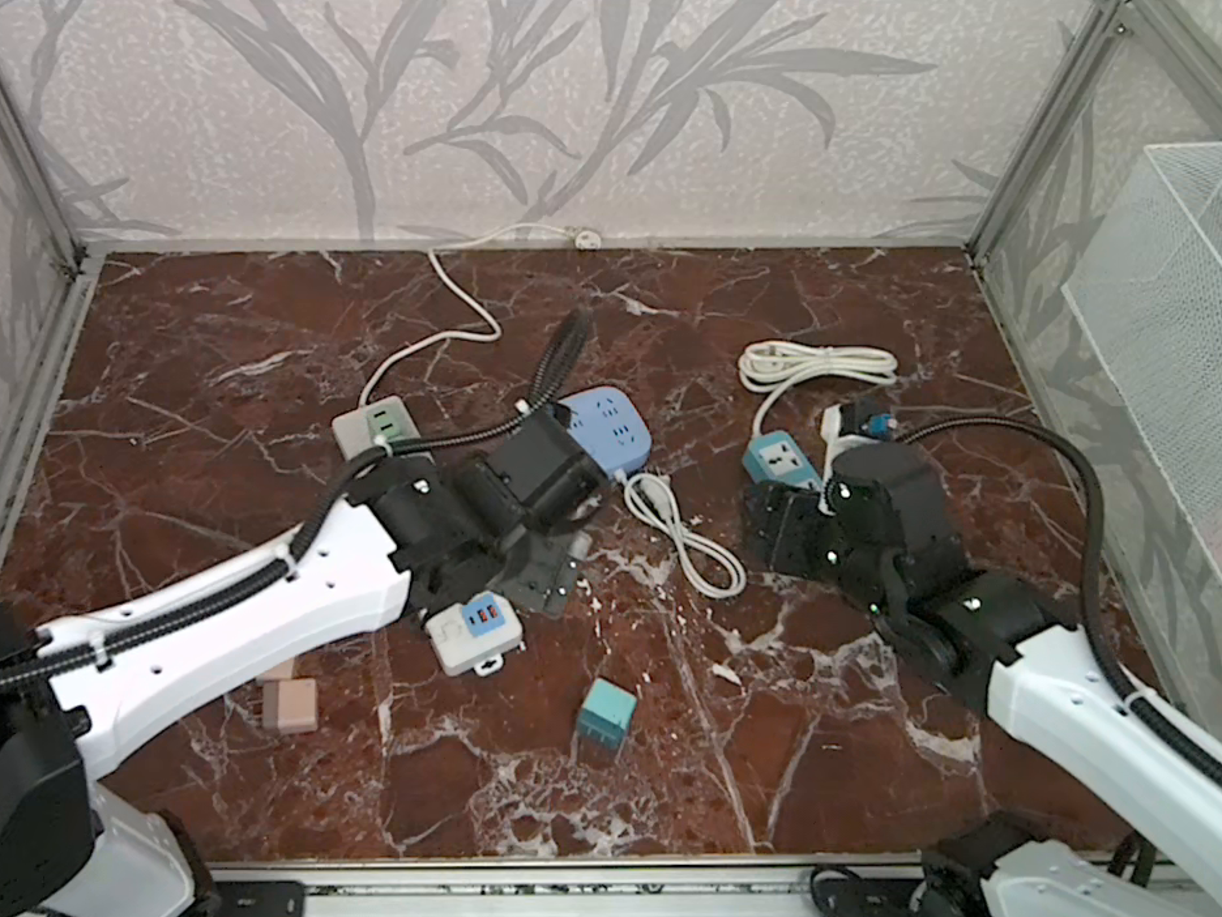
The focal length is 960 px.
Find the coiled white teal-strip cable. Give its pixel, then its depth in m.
(769, 366), 1.099 m
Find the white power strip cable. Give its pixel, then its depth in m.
(447, 340), 1.150 m
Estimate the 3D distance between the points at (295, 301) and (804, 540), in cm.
69.2
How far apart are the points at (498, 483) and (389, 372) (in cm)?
53.8
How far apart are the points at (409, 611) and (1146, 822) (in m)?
0.402
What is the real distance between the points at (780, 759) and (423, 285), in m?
0.662
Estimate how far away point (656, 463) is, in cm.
104.2
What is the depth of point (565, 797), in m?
0.827
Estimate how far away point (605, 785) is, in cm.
83.2
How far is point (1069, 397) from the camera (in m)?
1.130
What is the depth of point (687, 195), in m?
1.241
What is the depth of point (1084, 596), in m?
0.569
